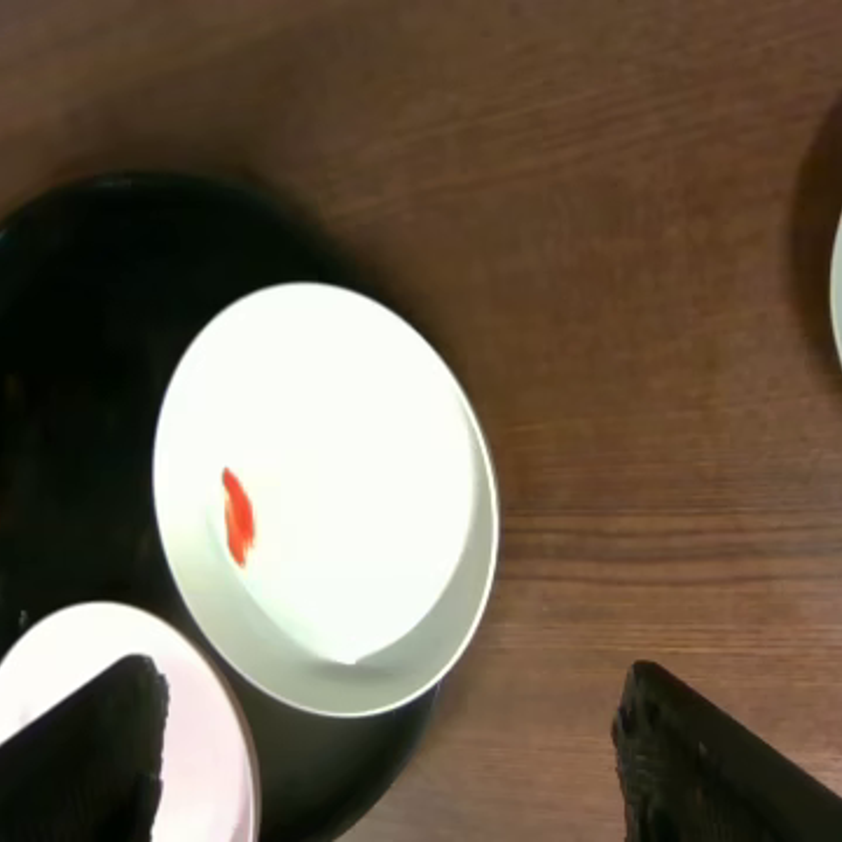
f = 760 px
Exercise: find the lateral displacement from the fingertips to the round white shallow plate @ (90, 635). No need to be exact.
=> Left 0.16 m
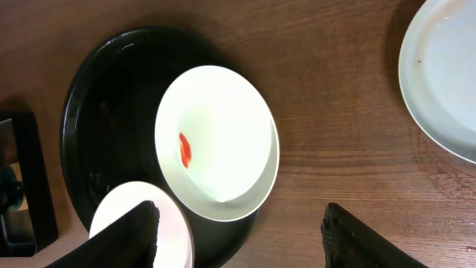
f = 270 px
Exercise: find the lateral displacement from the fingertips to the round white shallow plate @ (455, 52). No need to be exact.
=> Right 0.20 m
